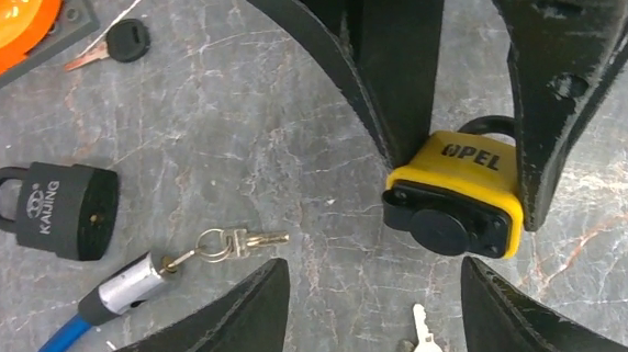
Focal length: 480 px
Starting a slow downward pan at the top of the picture, which would a viewer see before the other: the padlock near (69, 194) or the small key near (124, 44)?
Answer: the small key
Which half of the picture (right or left) would you mask so that the padlock stays visible?
Answer: right
